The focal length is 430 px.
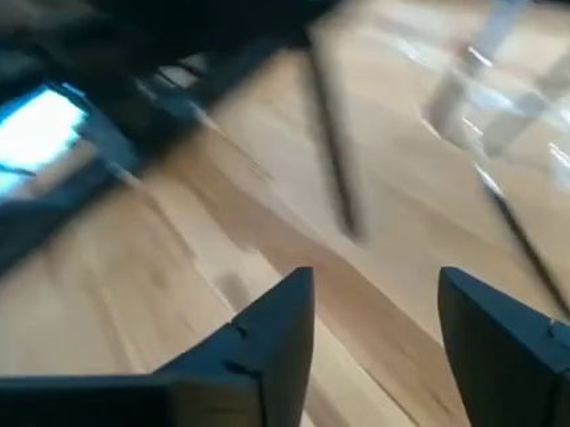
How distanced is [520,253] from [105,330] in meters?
0.34

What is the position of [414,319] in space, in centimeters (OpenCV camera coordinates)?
(8.4, 6.8, 27.0)

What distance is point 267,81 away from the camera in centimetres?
52.5

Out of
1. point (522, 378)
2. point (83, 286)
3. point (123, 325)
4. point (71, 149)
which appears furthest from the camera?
point (71, 149)

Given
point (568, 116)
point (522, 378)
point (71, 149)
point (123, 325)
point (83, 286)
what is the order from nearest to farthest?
point (522, 378)
point (568, 116)
point (123, 325)
point (83, 286)
point (71, 149)

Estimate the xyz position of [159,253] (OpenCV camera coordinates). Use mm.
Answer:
(-115, 37, 422)

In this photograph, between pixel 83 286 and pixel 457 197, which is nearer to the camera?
pixel 457 197

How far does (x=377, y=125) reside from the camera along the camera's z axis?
39.3 cm

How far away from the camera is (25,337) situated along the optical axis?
1.425 feet

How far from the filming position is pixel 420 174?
0.34 meters

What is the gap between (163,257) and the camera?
0.41 meters

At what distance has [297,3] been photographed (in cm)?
12.8

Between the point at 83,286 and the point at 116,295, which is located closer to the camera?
the point at 116,295

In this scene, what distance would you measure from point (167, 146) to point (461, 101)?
0.33 m

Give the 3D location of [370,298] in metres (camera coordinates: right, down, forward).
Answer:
(0.060, 0.058, 0.293)

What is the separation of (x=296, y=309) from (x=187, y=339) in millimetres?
288

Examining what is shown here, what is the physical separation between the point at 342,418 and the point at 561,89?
29.8cm

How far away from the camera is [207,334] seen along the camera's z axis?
1.114 feet

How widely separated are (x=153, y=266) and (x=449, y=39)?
0.36m

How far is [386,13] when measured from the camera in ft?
1.64

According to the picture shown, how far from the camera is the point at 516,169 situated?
0.978 ft

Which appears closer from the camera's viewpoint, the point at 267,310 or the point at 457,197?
the point at 267,310

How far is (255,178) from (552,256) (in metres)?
0.27
